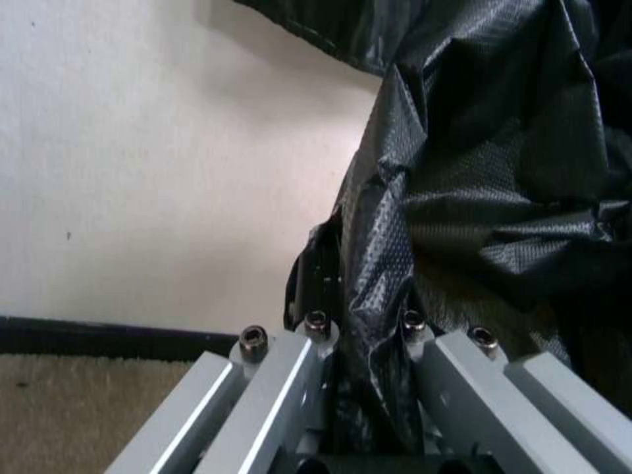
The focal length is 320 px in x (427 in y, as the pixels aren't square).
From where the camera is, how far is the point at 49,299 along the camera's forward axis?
371mm

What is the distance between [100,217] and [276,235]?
0.185m

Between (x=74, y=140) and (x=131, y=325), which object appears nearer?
(x=74, y=140)

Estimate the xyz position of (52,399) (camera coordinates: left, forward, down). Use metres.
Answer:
(0.323, 0.391, 0.147)

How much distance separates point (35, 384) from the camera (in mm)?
389

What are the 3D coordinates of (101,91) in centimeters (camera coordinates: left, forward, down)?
(17.6, 26.0, -9.1)

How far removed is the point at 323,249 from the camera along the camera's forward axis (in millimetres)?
125

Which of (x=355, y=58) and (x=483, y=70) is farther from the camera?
(x=355, y=58)

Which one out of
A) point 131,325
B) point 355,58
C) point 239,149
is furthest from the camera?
point 131,325

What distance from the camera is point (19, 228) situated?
1.016 feet

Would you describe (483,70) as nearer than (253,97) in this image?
Yes

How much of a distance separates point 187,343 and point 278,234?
0.205m

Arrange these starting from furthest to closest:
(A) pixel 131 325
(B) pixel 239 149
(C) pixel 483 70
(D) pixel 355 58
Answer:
(A) pixel 131 325
(B) pixel 239 149
(D) pixel 355 58
(C) pixel 483 70

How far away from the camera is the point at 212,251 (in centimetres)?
38.8

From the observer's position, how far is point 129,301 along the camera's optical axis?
0.406 meters

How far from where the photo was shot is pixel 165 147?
0.300 meters

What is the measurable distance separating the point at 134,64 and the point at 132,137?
0.174 ft

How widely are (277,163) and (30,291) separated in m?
0.297

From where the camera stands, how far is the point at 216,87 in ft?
0.919

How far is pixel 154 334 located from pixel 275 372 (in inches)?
17.13

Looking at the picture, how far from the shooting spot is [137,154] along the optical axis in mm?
298

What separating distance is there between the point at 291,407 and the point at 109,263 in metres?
0.364

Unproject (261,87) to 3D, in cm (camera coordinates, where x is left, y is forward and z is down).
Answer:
(5.0, 29.0, -10.3)
